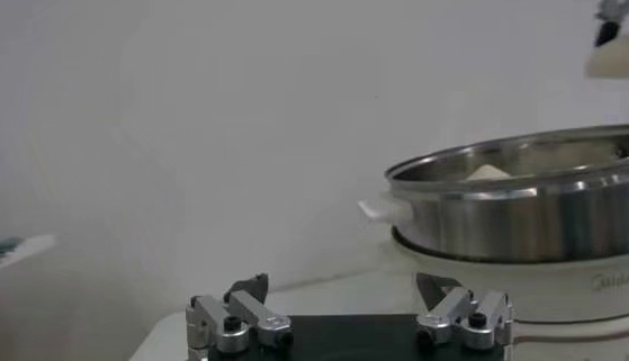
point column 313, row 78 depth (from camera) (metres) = 0.666
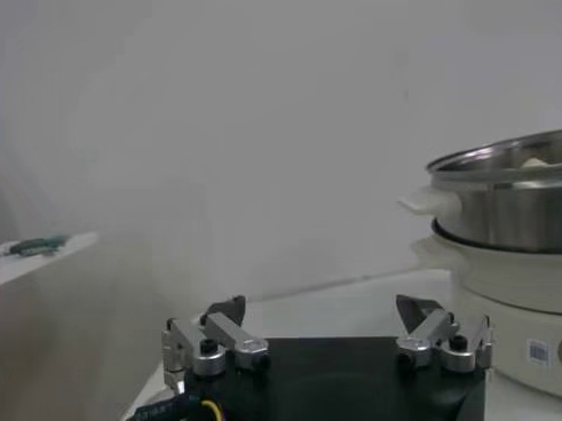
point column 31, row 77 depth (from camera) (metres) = 0.693
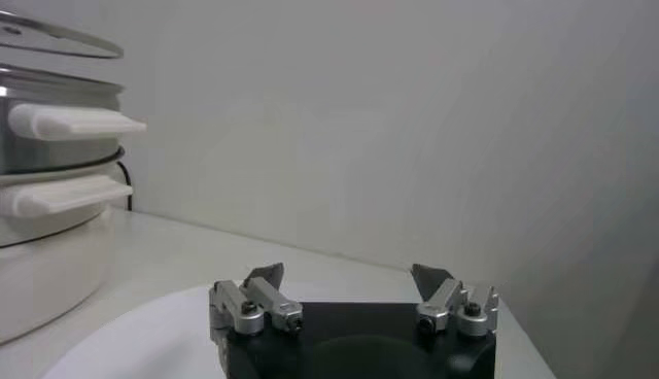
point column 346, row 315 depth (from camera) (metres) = 0.158
